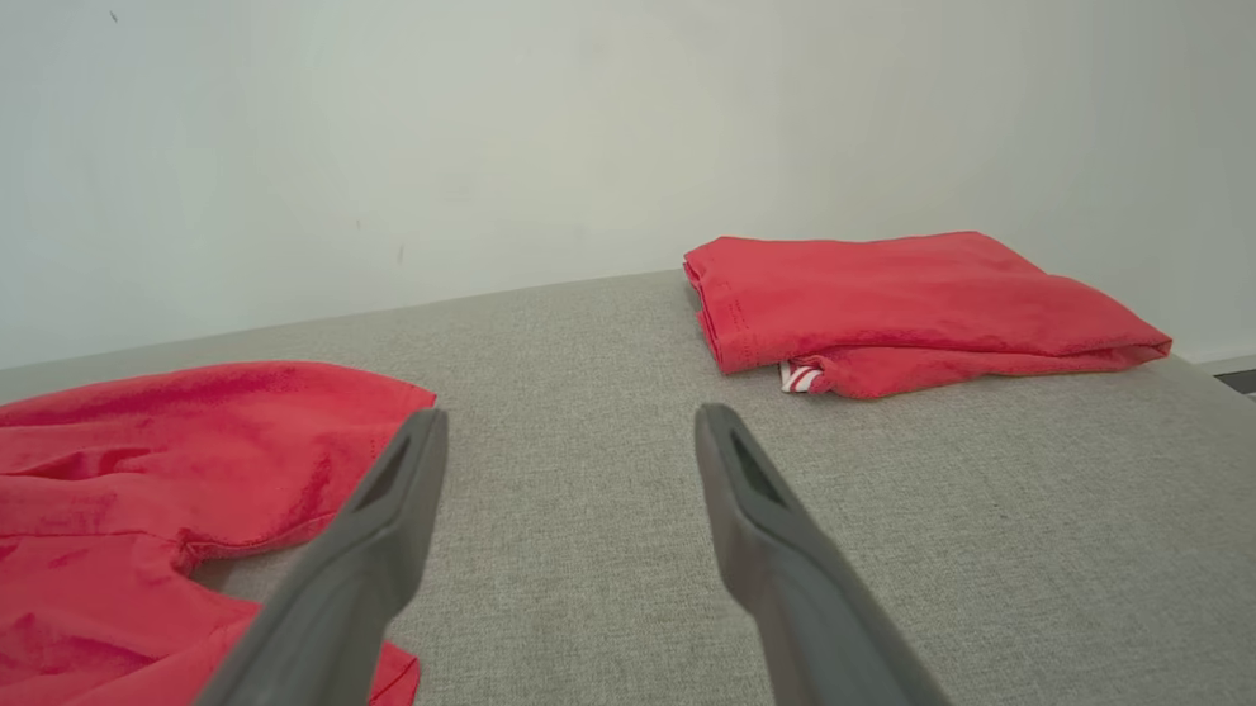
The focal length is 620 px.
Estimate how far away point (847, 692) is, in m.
0.06
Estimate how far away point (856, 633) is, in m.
0.07
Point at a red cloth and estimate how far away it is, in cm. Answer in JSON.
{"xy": [904, 314], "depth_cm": 31.8}
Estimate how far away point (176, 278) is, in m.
0.64
